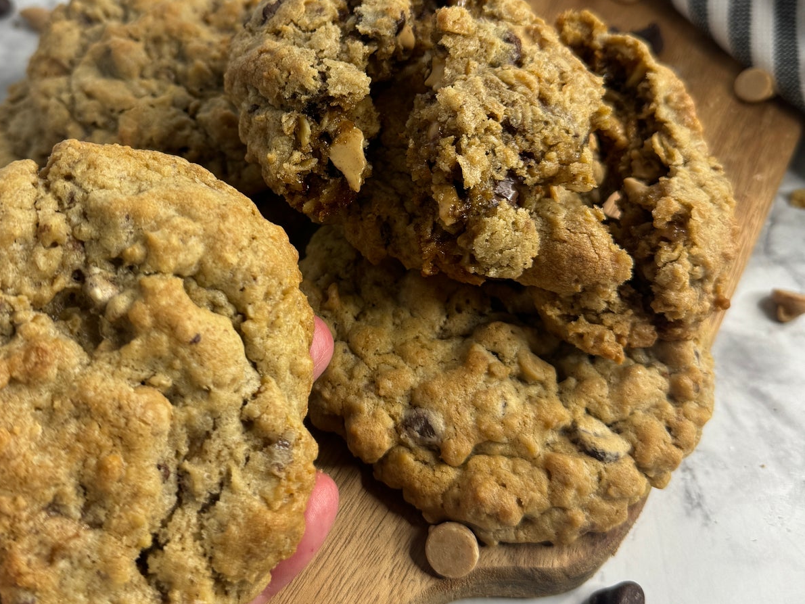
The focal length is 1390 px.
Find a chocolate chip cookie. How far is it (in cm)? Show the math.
Location: (494, 402)
Endpoints: (306, 289), (670, 469)
Apparent size = √((670 − 306)² + (469 − 289)²) = 406 px
True size ≈ 9.8 cm
Depth = focal length × true size / apparent size = 1390 × 9.8 / 406 = 33.6 cm
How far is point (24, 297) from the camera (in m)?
0.30
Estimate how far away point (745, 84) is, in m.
0.42
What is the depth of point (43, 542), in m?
0.29
